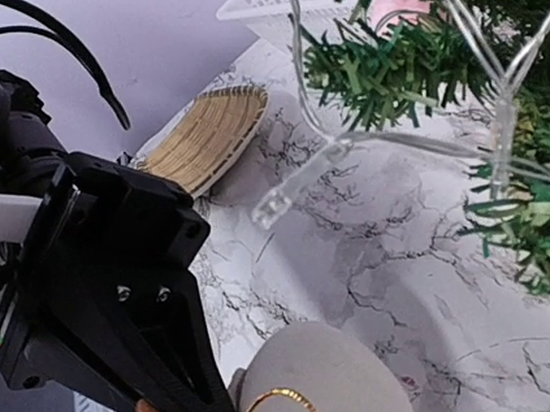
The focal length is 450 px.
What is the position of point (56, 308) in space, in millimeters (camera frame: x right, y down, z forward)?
(-75, 35, 139)

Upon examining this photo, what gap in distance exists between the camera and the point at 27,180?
17.7 centimetres

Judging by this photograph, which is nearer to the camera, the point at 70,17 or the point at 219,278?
the point at 219,278

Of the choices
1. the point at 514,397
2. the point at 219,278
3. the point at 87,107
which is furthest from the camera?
the point at 87,107

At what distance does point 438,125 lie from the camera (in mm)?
330

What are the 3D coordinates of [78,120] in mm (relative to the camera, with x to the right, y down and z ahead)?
(-342, -149, 721)

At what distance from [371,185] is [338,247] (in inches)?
2.24

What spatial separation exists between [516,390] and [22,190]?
24.8 centimetres

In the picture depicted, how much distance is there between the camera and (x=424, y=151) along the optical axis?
0.323 metres

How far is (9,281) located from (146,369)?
2.63 inches

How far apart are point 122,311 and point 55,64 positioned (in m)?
0.667

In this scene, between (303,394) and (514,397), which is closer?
(303,394)

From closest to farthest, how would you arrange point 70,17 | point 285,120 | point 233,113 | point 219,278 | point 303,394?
1. point 303,394
2. point 219,278
3. point 285,120
4. point 233,113
5. point 70,17

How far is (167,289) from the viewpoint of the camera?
6.66 inches

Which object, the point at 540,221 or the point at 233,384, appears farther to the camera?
the point at 233,384

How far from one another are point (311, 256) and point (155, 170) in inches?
11.86

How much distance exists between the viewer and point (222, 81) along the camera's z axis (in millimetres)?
671

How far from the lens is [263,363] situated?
0.534 ft

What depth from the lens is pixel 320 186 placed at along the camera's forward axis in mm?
374

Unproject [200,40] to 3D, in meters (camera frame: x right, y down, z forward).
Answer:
(-0.126, -0.276, 0.712)

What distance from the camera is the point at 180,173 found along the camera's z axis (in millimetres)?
533

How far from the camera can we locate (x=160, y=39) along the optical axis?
689mm

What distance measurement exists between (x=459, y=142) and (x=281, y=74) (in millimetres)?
305
